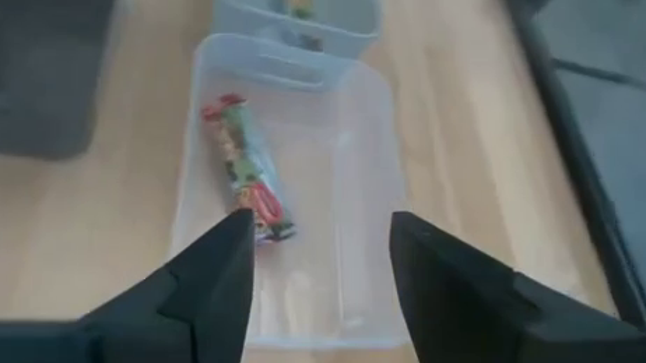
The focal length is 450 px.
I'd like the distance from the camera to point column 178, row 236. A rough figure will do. Around 30 cm.
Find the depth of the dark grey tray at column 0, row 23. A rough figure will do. Around 32 cm.
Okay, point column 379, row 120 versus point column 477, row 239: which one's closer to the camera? Point column 379, row 120.
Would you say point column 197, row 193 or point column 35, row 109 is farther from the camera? Point column 197, row 193.
